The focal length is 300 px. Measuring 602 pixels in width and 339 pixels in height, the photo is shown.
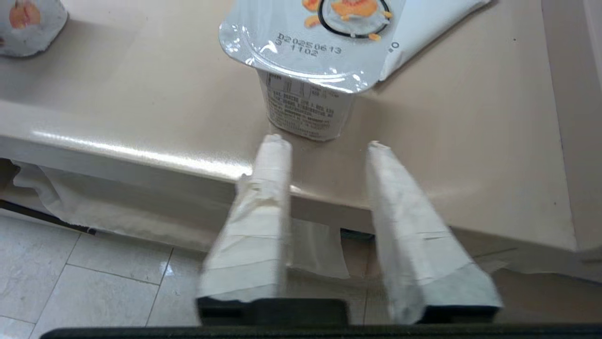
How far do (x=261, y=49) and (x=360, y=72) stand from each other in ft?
0.12

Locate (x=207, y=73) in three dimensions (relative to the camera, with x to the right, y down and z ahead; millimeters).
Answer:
(-57, -58, 183)

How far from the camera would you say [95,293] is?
967 millimetres

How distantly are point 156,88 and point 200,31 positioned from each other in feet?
0.16

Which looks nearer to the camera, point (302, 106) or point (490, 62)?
point (302, 106)

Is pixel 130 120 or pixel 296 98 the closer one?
pixel 296 98

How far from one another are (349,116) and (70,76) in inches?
6.57

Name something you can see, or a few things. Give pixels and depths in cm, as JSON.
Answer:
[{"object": "flat printed packet", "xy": [423, 23], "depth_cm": 19.0}]

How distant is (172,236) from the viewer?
0.63m

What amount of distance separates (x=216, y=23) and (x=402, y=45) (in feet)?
0.39

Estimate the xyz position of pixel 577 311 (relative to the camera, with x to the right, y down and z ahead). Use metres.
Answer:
(0.527, 0.269, 0.586)

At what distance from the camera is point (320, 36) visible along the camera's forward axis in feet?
0.38

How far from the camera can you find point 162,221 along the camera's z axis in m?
0.64

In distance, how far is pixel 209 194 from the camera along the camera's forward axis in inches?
7.11

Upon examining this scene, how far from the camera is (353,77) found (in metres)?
0.11

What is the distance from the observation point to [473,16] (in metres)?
0.20

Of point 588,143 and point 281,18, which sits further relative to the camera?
point 588,143

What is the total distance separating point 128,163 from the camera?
16.2 centimetres
